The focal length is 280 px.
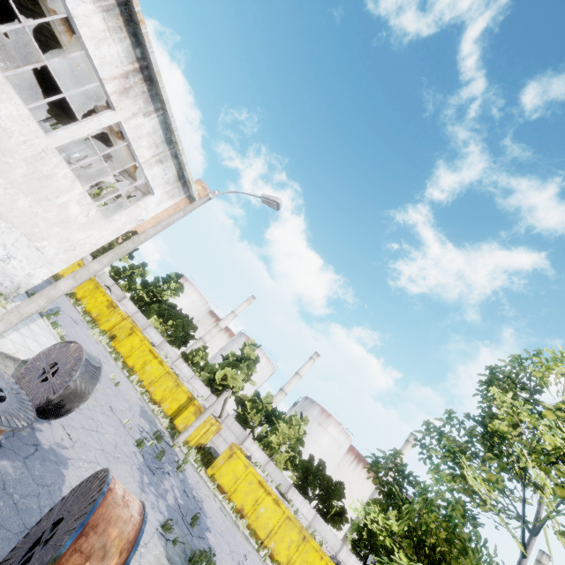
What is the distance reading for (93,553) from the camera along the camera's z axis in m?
3.61

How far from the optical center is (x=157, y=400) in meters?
23.0

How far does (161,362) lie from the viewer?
80.8 feet

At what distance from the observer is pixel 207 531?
1259cm

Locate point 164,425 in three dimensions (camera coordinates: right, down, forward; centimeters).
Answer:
(-847, 1031, 2031)

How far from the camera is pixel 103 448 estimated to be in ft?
33.7

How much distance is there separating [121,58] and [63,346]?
33.5ft

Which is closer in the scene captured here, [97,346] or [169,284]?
[97,346]

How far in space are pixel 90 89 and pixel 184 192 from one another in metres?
5.65

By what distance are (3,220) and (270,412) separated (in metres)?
31.9

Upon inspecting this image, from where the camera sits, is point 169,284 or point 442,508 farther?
point 169,284

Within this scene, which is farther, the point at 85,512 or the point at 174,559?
the point at 174,559

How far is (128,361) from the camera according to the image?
24.7 meters

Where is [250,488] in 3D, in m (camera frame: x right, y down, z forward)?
(-2.26, 14.46, 19.81)

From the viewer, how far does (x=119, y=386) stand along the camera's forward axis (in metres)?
18.4

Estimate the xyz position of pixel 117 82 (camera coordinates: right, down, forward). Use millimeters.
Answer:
(-6129, -7443, 10516)

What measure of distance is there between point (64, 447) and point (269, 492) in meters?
15.9

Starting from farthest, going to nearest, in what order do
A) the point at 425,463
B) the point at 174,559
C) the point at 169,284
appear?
the point at 169,284
the point at 174,559
the point at 425,463

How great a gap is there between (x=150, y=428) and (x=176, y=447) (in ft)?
7.11

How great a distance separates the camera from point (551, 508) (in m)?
5.27

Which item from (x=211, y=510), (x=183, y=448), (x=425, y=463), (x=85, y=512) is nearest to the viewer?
(x=85, y=512)

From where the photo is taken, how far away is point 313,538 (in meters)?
18.4

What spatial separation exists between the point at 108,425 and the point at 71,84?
21881mm
